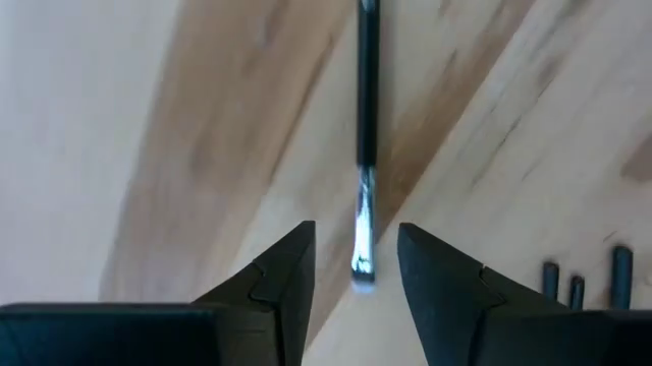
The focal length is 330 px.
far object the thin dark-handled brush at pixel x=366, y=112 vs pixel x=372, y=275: pixel x=372, y=275
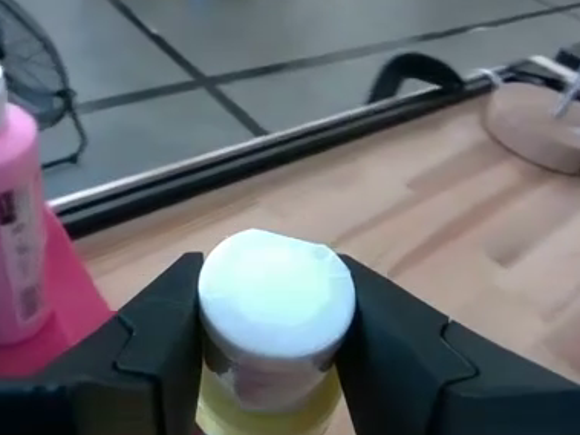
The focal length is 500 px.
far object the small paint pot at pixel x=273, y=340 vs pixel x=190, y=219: pixel x=190, y=219
